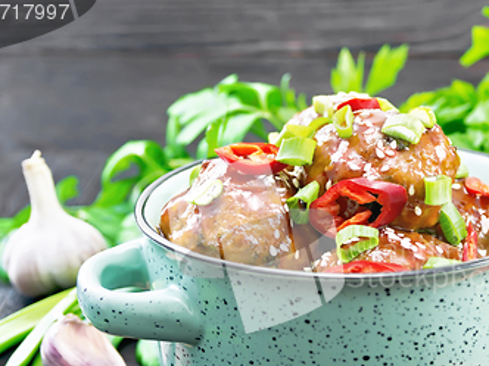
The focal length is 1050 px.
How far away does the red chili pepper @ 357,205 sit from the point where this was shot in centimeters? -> around 32.9 cm
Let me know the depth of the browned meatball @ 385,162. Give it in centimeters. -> around 32.8 cm
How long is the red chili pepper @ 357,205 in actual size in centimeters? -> around 3.1 cm
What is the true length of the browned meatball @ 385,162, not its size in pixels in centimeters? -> around 5.3 cm
